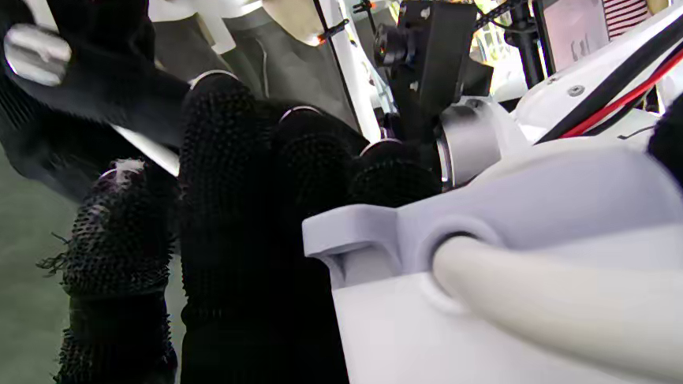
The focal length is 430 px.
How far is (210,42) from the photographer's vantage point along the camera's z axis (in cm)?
105.9

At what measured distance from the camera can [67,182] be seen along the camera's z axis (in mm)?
145

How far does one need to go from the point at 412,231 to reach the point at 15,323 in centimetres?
68.0

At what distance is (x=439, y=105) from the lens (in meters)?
0.173

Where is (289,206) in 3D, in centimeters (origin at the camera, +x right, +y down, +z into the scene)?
(-1.1, 0.3, 9.0)

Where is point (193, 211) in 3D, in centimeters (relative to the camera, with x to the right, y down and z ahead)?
(-3.0, 0.4, 8.6)

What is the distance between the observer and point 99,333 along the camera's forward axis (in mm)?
96

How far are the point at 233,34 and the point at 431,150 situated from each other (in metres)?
1.108

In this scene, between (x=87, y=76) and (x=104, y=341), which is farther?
(x=87, y=76)

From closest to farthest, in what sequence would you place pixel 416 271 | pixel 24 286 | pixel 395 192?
pixel 416 271 < pixel 395 192 < pixel 24 286

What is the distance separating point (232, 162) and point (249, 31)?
123.1 centimetres

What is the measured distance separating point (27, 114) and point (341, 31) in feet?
4.383

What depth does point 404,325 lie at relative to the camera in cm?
6.7

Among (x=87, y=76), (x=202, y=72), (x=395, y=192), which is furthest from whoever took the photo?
(x=202, y=72)

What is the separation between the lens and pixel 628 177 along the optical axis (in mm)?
56

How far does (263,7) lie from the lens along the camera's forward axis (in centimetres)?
127.8

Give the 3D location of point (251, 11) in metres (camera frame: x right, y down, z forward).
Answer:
(-0.262, -0.525, 1.234)

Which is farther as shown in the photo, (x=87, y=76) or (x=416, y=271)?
(x=87, y=76)

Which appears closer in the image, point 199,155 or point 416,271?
point 416,271

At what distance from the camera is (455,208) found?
2.57 inches

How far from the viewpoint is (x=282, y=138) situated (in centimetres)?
9.2

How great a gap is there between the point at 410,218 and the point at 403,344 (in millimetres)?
19
